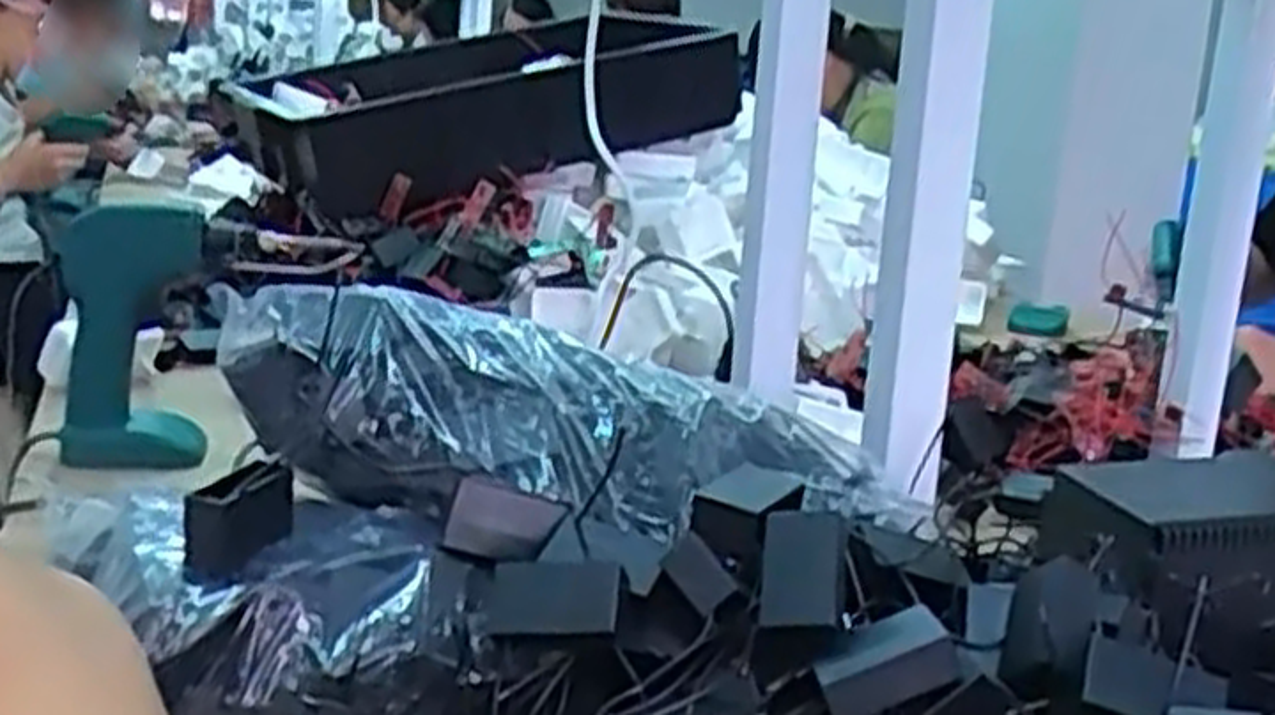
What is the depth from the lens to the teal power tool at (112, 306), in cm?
91.0
